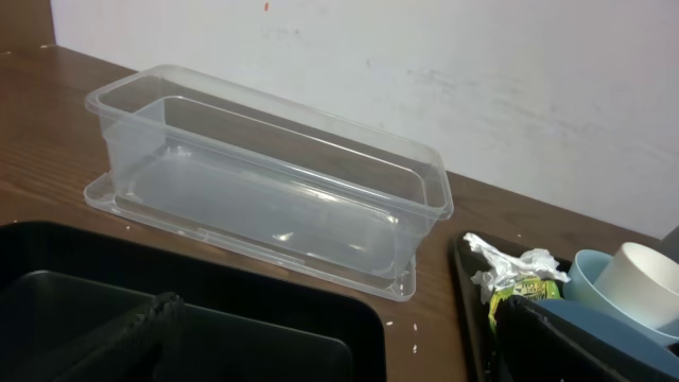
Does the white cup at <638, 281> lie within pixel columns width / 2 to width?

yes

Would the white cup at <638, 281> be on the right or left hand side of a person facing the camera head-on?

left

